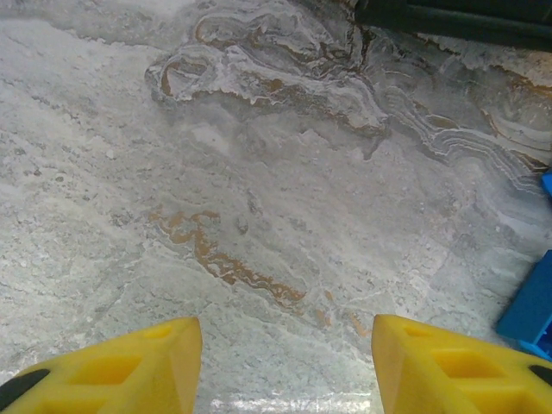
the surface at (8, 153) z distance from camera (centimetres) = 12.8
extra camera distance the surface at (472, 278) compared to the surface at (178, 303) (centimetres) = 2.2
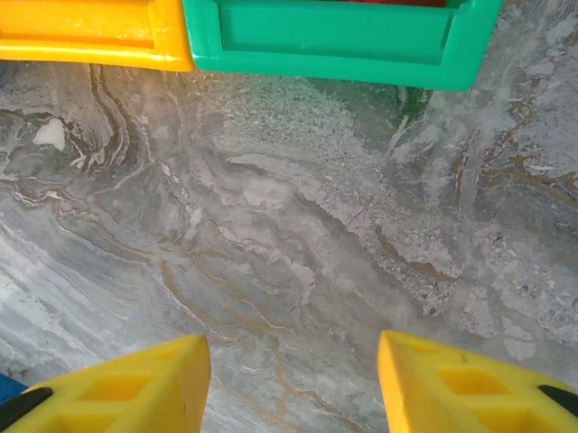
the surface at (110, 276) z distance from camera (centimetres) = 17.6
extra camera distance the surface at (437, 102) compared to the surface at (410, 13) (centimetres) = 3.8
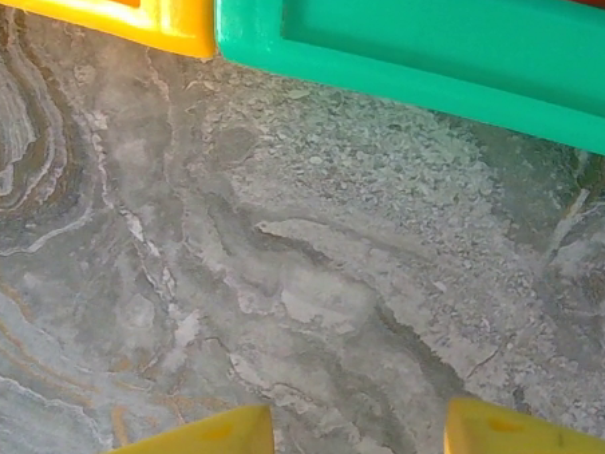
the surface at (38, 23) z distance from camera (centimetres) = 16.4
extra camera distance the surface at (40, 303) compared to the surface at (580, 111) (centimetres) = 4.2
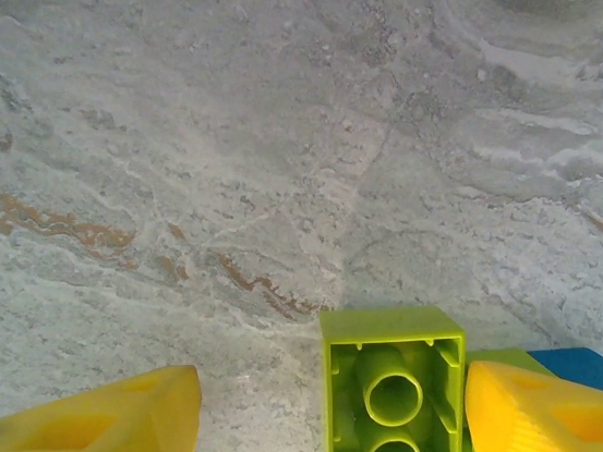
the surface at (263, 418) z distance from camera (centimetres) = 11.8
